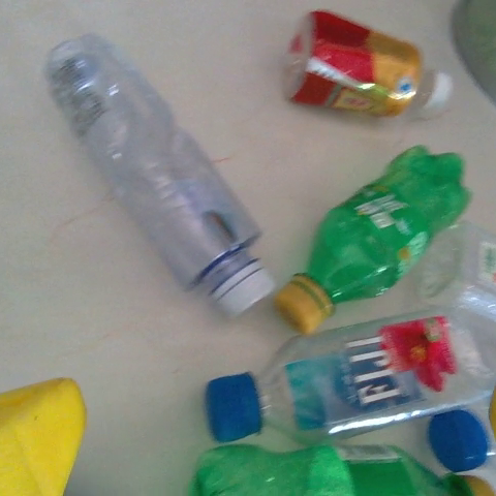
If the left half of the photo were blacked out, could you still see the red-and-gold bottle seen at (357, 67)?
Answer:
yes
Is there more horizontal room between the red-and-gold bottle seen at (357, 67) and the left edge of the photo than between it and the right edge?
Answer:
yes
